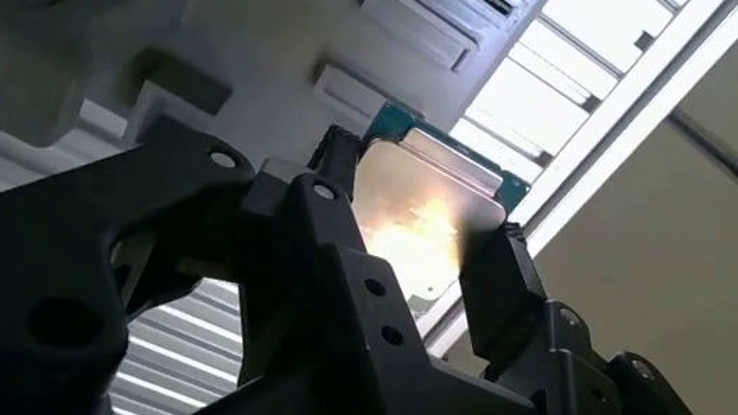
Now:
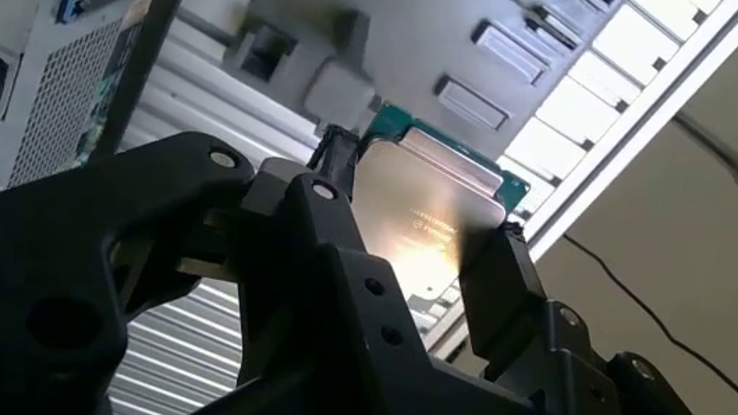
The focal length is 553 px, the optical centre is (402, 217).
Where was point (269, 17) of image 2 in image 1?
out of view
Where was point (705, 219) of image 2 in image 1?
[707, 230]
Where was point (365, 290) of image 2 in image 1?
on the gripper
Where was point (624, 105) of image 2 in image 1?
[595, 101]
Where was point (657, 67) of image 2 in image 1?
[642, 46]
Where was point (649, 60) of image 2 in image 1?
[631, 37]
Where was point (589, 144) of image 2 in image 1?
[547, 157]
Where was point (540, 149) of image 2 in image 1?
hidden
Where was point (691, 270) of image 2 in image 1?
[691, 285]
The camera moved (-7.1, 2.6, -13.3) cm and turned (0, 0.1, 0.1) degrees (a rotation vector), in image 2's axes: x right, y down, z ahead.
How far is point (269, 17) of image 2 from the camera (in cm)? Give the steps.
Match in image 1: out of view, so can't triangulate
Depth by eye ≈ 38.4 cm
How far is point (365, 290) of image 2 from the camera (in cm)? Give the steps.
Match in image 1: it moves with the camera, so can't triangulate
Depth by eye ≈ 8.4 cm
